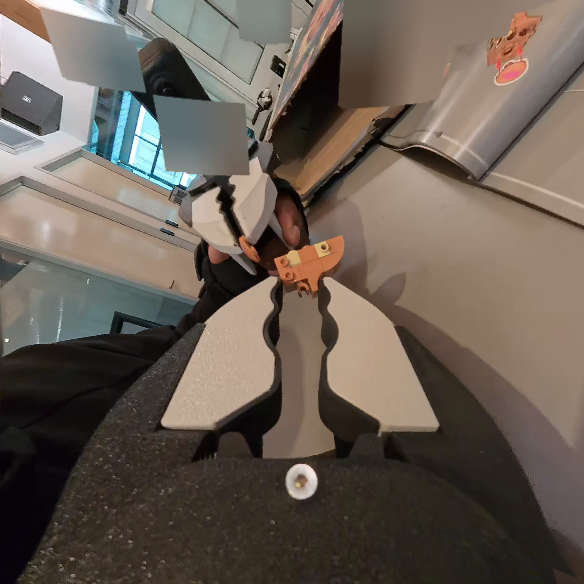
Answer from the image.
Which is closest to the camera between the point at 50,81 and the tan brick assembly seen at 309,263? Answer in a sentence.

I'd say the tan brick assembly seen at 309,263.

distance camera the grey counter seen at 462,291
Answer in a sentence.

Its depth is about 143 mm.

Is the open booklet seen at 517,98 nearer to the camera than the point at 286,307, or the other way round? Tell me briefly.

The open booklet seen at 517,98, I think.

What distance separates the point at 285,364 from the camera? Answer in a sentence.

It's roughly 289 mm from the lens.

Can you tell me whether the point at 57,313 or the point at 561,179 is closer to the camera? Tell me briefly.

The point at 561,179, I think.

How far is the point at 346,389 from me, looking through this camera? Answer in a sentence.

The camera is 70 mm from the point at 346,389.

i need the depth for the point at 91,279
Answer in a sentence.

It's 2296 mm away.

